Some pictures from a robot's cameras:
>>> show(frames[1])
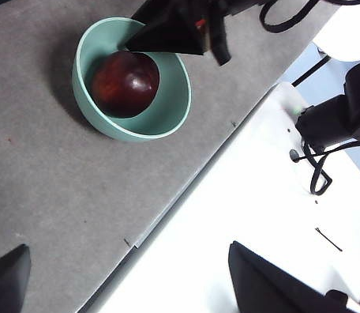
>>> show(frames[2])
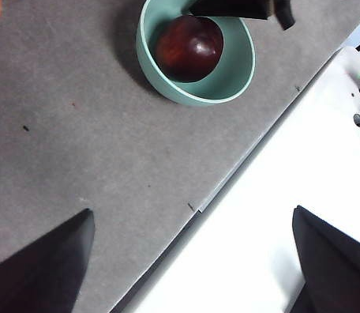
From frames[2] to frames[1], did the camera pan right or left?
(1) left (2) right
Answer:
2
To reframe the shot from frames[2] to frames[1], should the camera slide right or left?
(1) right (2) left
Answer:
1
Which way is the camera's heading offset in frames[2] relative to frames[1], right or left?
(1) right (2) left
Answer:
2
